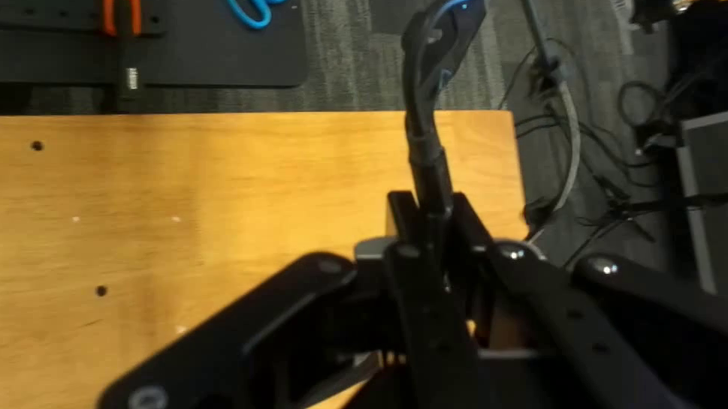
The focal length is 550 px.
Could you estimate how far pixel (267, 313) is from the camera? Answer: About 10.3 centimetres.
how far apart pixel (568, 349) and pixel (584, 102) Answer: About 219.8 centimetres.
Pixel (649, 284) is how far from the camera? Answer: About 11.8 centimetres.
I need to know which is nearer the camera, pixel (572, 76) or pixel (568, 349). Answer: Pixel (568, 349).
